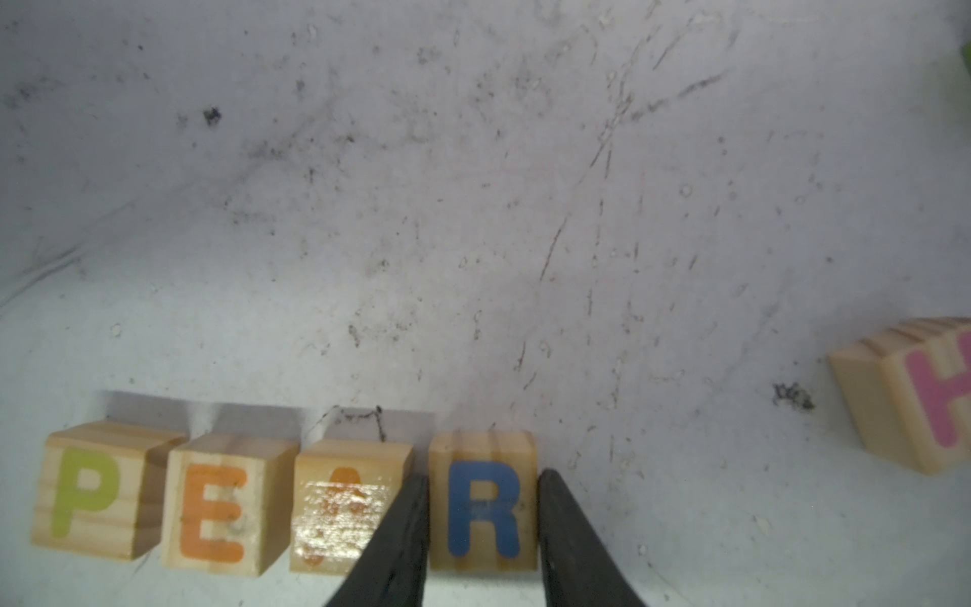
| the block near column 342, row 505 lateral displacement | 3.8 cm to the left |
